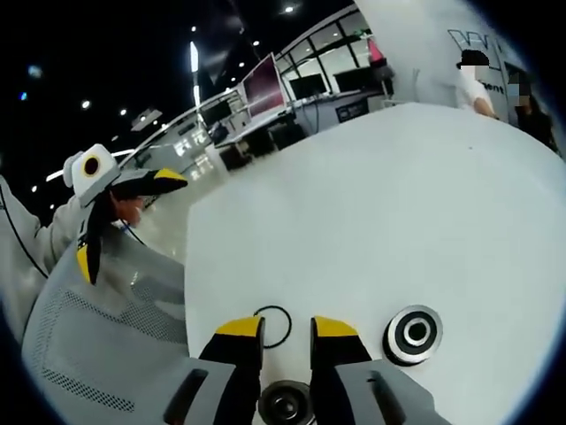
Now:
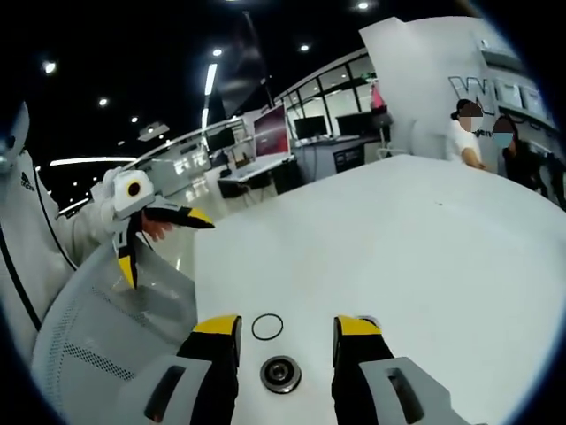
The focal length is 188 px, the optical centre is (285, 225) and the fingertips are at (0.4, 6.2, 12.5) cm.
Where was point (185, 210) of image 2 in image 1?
[151, 174]
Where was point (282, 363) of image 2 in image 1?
[288, 393]
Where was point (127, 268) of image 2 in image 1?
[83, 259]
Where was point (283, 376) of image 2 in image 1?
[293, 414]
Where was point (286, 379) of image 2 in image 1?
[298, 418]
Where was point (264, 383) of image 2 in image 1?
[265, 421]
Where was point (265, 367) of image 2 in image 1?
[265, 398]
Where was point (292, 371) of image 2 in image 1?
[304, 407]
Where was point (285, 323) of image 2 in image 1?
[293, 319]
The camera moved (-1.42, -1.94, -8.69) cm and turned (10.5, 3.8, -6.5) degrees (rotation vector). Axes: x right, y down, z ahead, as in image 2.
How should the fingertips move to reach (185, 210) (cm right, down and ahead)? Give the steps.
Match in image 1: (151, 174)
Lens distortion: too large to triangulate
Estimated depth ≈ 27.5 cm
Right of the camera ≈ -16.3 cm
Down from the camera ≈ -2.4 cm
Offset = (right, down, depth) - fingertips = (-16.3, -2.4, 27.5) - (0.4, 6.2, 12.5) = (-16.7, -8.6, 15.0) cm
Between the fingers? no
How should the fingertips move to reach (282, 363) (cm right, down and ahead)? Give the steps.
Match in image 1: (288, 393)
Lens distortion: too large to triangulate
Estimated depth ≈ 15.4 cm
Right of the camera ≈ -0.3 cm
Down from the camera ≈ 14.1 cm
Offset = (right, down, depth) - fingertips = (-0.3, 14.1, 15.4) - (0.4, 6.2, 12.5) = (-0.7, 7.9, 2.9) cm
Between the fingers? no
